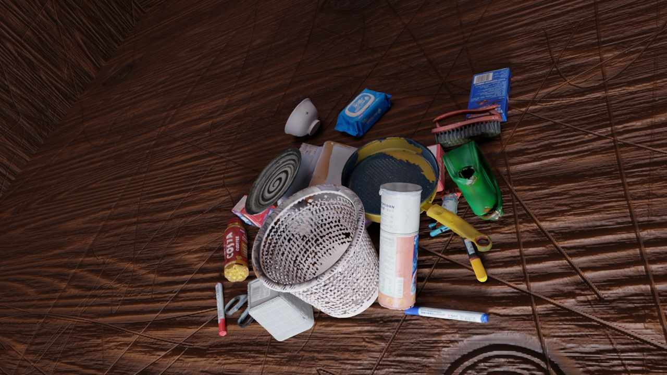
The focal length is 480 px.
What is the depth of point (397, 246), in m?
0.803
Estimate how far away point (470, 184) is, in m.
0.859
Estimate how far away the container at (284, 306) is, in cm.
94.8
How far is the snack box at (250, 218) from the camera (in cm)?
116.6
